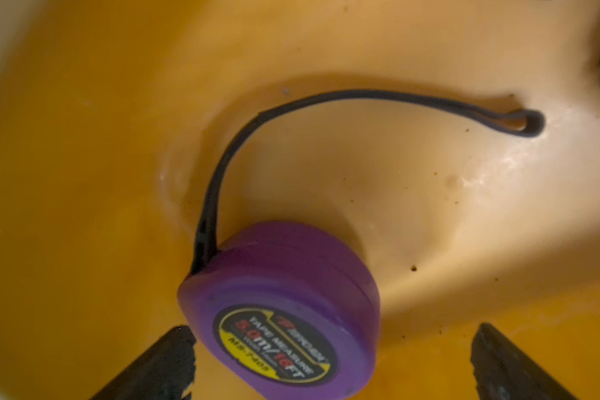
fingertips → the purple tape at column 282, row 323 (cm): 2
